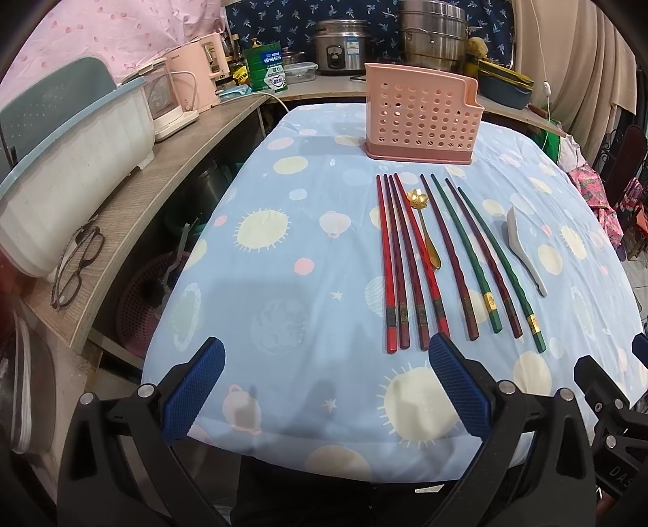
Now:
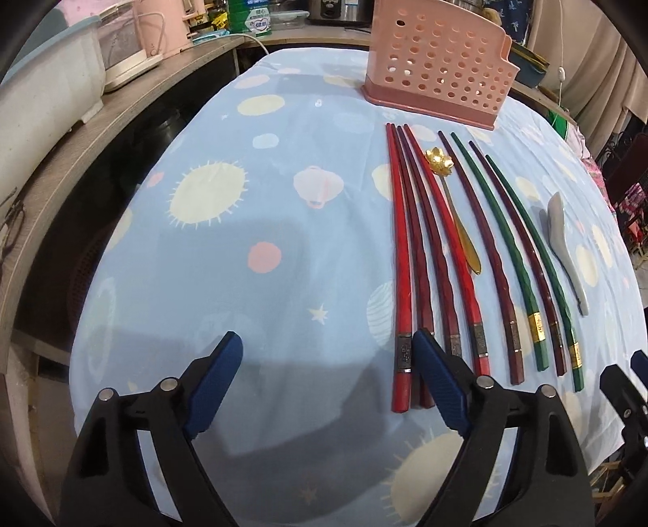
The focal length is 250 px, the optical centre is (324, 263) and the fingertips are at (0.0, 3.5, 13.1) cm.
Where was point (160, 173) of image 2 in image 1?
[223, 216]
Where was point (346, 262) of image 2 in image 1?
[352, 267]
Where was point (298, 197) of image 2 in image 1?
[322, 231]
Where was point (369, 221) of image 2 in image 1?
[366, 244]
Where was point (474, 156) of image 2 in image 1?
[447, 190]
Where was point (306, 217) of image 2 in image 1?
[328, 243]
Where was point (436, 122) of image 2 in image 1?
[421, 166]
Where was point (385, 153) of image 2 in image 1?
[377, 199]
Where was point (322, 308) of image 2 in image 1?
[339, 292]
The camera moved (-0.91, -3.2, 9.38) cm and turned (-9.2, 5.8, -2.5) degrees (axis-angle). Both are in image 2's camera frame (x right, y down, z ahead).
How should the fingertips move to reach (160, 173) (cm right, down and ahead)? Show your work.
Match in image 1: (223, 216)
Lens distortion: too large to triangulate
Estimated depth: about 17.7 cm
Right of the camera: about -14.6 cm
Down from the camera: about -8.0 cm
Offset = (right, down, depth) - fingertips = (-14.6, -8.0, 17.7) - (0.0, 3.5, 13.1) = (-14.6, -11.5, 4.6) cm
Would closing now pinch that exact spot? no
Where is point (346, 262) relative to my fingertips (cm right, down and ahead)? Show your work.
Match in image 1: (352, 267)
Lens distortion: small
Corrected for the turn = (352, 267) rotated by (9.2, -5.8, 2.5) degrees = (327, 227)
Parallax in y = 227 - 262 = -35 px
Pixels from centre = 227 - 263 = -36 px
Depth = (focal length * move down - pixels from centre * move ahead) / parallax = (250 * (-3.2) - (-36) * 9.38) / (-35) = (-800 - (-337.68)) / (-35) = -462.32 / (-35) = 13.2 cm
Right of the camera = (x - centre x) * depth / focal length = (346 - 324) * 13.2 / 250 = 1.2 cm
Down from the camera = (y - centre y) * depth / focal length = (262 - 263) * 13.2 / 250 = -0.1 cm
Offset = (right, down, depth) - fingertips = (1.2, -0.1, 13.2) - (0.0, 3.5, 13.1) = (1.2, -3.6, 0.1) cm
Would closing now pinch that exact spot? no
